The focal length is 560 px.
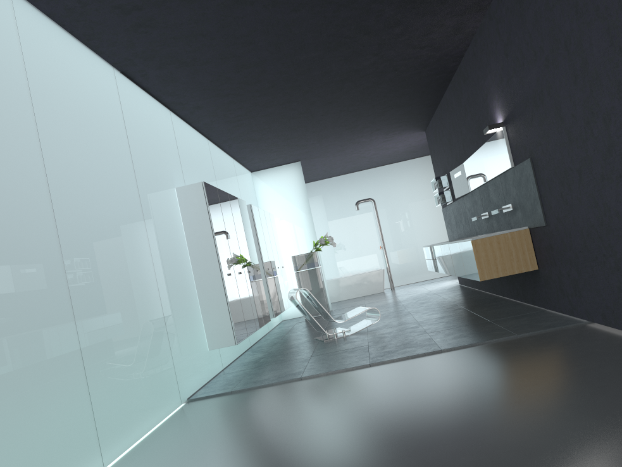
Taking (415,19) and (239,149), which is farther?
(239,149)

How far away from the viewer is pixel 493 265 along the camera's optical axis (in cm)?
713

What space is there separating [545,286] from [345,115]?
510 cm

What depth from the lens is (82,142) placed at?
5.07 m

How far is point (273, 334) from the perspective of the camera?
36.5 feet

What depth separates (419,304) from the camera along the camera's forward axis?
1088 centimetres

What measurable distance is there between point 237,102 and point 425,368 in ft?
16.4

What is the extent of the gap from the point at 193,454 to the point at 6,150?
2542 millimetres

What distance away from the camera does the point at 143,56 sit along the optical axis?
615cm

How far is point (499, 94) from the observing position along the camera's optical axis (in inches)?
284

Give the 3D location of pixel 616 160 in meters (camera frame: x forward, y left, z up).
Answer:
(4.52, -2.45, 0.58)

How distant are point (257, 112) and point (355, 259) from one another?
30.0 ft

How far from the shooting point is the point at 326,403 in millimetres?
4807

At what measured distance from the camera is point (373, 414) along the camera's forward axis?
417 centimetres

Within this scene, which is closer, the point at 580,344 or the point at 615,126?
the point at 615,126

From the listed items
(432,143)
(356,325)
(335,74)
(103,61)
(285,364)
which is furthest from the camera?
(432,143)

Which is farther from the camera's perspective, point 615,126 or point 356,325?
point 356,325

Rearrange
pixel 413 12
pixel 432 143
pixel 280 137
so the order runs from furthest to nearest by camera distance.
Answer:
pixel 432 143 > pixel 280 137 > pixel 413 12

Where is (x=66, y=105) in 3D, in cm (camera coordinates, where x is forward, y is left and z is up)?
(492, 214, 112)

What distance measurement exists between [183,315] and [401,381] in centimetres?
292

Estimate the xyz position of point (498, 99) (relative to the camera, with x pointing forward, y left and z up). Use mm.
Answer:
(7269, -2416, 1727)

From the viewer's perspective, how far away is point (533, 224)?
6872mm

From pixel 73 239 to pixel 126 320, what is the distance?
3.27 ft
